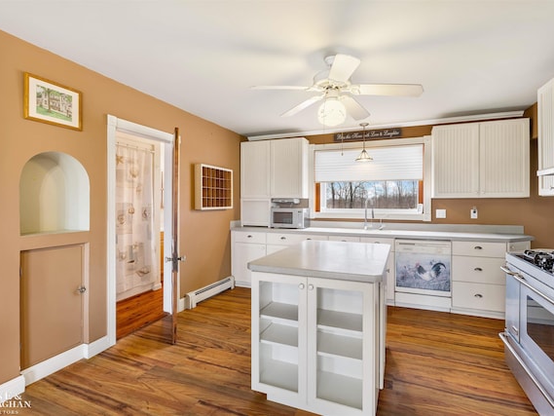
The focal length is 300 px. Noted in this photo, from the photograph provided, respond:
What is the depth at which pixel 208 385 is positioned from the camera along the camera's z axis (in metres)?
2.18

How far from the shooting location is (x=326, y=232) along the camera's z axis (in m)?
3.99

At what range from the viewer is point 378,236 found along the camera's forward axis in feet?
12.2

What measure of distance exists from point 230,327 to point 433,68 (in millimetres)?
3113

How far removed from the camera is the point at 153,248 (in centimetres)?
454

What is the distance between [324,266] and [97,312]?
2.12 meters

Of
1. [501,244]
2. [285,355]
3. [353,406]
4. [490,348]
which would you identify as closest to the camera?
[353,406]

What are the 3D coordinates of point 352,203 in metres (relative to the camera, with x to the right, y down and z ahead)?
(1.19, -0.08, 4.59)

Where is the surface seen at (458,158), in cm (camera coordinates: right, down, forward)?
(227, -62, 367)

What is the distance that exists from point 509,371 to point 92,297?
349 cm

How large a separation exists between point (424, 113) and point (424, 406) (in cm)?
317

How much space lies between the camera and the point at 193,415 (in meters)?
1.88

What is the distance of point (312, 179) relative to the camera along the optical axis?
4721 mm

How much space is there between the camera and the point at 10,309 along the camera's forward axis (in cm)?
203

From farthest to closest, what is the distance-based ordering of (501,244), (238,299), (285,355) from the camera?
1. (238,299)
2. (501,244)
3. (285,355)

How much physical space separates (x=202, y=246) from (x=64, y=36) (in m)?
2.60

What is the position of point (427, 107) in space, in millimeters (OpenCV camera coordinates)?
(1784, -1185, 3458)

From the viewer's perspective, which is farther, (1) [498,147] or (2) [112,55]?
(1) [498,147]

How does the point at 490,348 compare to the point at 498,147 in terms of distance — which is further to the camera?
the point at 498,147

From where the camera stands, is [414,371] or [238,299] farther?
[238,299]

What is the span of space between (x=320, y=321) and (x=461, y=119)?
341cm

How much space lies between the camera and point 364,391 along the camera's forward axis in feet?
5.50

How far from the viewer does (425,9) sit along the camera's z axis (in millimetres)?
1700
